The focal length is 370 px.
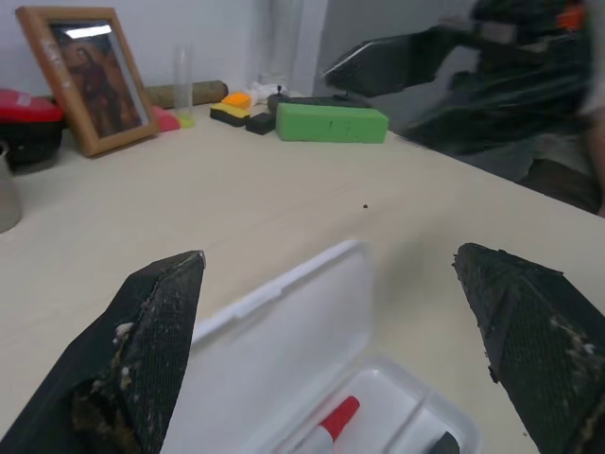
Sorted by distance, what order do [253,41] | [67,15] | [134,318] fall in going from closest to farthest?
[134,318]
[67,15]
[253,41]

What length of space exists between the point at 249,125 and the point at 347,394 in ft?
2.01

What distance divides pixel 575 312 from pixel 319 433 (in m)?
0.22

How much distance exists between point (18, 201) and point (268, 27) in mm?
704

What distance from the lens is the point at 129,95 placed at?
25.34 inches

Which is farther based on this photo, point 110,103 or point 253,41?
point 253,41

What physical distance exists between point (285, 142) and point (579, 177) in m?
0.65

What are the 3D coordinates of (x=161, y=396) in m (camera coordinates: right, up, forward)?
(-0.027, -0.032, 0.069)

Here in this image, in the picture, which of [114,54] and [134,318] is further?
[114,54]

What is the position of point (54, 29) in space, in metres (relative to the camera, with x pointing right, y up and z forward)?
(-0.363, 0.286, 0.541)

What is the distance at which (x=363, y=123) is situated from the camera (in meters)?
0.78

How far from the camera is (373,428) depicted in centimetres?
25.4

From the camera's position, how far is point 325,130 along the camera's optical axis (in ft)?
2.50

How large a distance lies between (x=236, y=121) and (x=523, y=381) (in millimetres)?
771

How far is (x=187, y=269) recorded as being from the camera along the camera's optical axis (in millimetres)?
90

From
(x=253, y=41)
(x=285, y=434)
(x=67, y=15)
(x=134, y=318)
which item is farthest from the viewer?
(x=253, y=41)

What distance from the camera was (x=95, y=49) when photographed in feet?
1.96

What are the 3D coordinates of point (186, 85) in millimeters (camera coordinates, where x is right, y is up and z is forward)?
(-224, 269, 712)

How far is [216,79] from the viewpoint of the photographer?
0.92 m

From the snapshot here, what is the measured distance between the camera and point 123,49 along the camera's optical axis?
632 millimetres

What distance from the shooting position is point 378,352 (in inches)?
12.23

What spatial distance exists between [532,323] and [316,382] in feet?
0.74

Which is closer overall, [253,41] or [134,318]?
[134,318]
